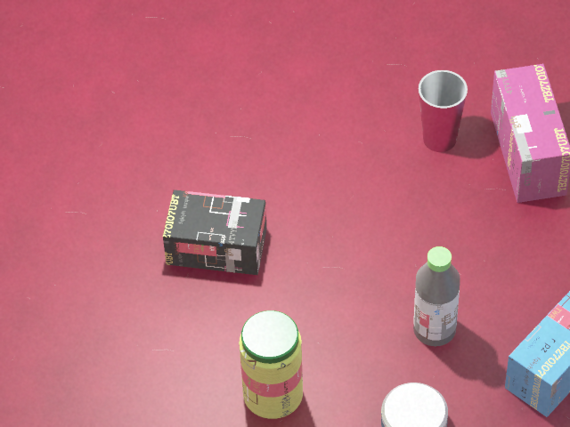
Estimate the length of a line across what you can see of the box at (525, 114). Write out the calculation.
True size: about 18.6 cm
Opposite edges: (512, 68), (550, 196)
Size in the image = sqrt((550 - 512)^2 + (196 - 68)^2) = 134 px
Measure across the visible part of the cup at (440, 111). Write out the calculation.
True size: about 5.7 cm
Opposite edges: (420, 111), (462, 111)
Size in the image = 462 - 420 = 42 px
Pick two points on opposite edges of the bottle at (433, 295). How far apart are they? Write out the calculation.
True size: about 5.5 cm
Opposite edges: (415, 294), (458, 297)
Size in the image = sqrt((458 - 415)^2 + (297 - 294)^2) = 43 px
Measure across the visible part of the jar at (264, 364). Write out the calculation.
True size: about 7.6 cm
Opposite edges: (241, 365), (301, 363)
Size in the image = sqrt((301 - 241)^2 + (365 - 363)^2) = 60 px
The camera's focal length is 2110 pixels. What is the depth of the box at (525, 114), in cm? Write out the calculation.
Depth = focal length * true size / size in the image = 2110 * 18.6 / 134 = 292.9 cm
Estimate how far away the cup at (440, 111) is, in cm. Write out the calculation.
Depth = focal length * true size / size in the image = 2110 * 5.7 / 42 = 286.4 cm
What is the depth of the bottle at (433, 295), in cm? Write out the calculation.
Depth = focal length * true size / size in the image = 2110 * 5.5 / 43 = 269.9 cm
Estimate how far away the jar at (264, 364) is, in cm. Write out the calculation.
Depth = focal length * true size / size in the image = 2110 * 7.6 / 60 = 267.3 cm
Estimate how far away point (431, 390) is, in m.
2.699
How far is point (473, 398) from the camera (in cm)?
273.2
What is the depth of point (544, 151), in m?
2.844
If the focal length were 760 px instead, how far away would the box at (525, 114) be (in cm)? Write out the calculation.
Depth = focal length * true size / size in the image = 760 * 18.6 / 134 = 105.5 cm
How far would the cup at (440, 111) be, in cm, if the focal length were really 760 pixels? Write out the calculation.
Depth = focal length * true size / size in the image = 760 * 5.7 / 42 = 103.1 cm
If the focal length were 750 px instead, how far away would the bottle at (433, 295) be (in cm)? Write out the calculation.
Depth = focal length * true size / size in the image = 750 * 5.5 / 43 = 95.9 cm
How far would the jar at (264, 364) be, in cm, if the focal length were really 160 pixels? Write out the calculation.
Depth = focal length * true size / size in the image = 160 * 7.6 / 60 = 20.3 cm
